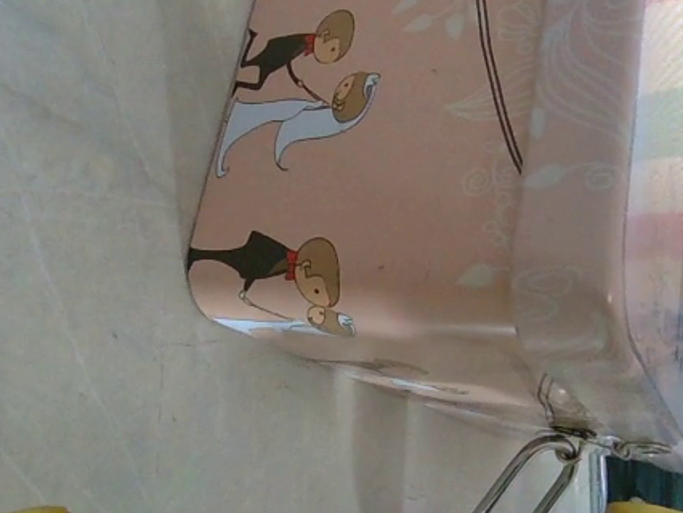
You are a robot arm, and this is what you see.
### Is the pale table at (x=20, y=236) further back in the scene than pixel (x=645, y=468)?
no

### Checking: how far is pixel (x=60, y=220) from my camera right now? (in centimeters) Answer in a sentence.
The estimated depth of pixel (x=60, y=220) from the camera is 11.0 cm.

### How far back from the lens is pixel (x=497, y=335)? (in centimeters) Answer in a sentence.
The z-distance from the camera to pixel (x=497, y=335) is 10.0 cm.

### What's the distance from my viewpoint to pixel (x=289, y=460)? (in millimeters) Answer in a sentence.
In this image, the depth of pixel (x=289, y=460) is roughly 164 mm.

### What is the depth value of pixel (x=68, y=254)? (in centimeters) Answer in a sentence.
The camera sees pixel (x=68, y=254) at a depth of 11.1 cm.

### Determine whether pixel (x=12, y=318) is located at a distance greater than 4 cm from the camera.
yes

